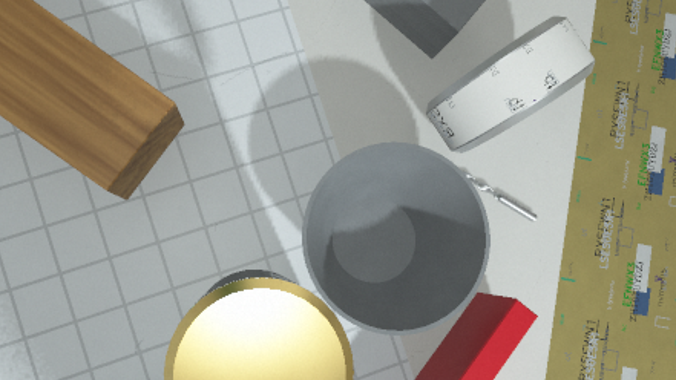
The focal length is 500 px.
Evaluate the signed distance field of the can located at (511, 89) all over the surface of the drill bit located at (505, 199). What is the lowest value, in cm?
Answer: 1.4
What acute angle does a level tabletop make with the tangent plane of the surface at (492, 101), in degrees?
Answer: 44
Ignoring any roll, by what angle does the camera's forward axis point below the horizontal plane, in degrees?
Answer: 77
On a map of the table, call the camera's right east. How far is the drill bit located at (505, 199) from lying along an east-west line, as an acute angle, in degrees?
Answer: 30
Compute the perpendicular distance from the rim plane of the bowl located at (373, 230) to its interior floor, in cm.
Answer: 4.7
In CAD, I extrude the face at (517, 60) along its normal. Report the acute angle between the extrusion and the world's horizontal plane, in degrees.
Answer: 71
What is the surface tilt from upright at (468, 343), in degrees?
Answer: 0
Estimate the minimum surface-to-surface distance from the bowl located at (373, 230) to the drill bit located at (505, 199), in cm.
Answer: 3.5
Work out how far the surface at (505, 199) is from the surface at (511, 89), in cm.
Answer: 9.4
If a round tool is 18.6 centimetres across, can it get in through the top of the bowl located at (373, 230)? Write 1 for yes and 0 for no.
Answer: 0
